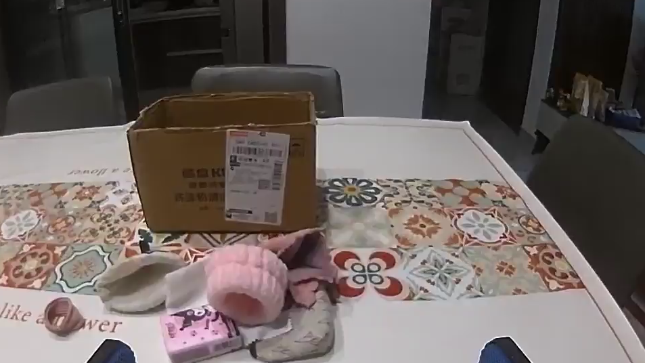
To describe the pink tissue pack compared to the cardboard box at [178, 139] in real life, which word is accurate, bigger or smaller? smaller
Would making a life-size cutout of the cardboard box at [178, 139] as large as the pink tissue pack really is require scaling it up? no
